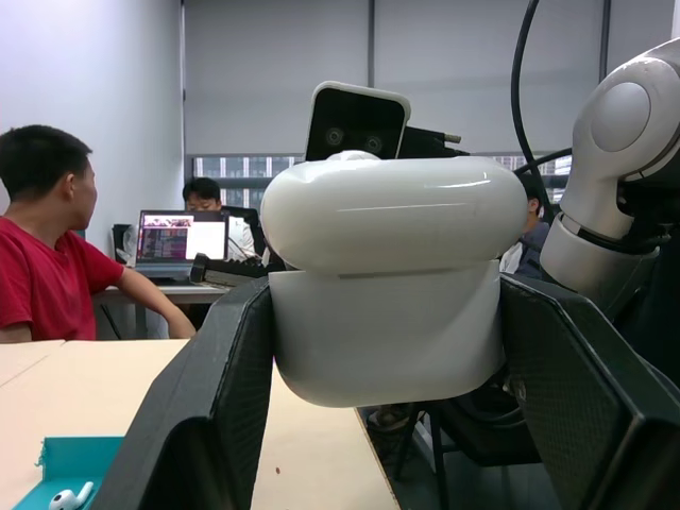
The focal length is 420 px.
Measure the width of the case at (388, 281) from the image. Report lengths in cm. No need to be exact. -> I'd estimate 5 cm.
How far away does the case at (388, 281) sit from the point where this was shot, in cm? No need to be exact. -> I'd estimate 9 cm.
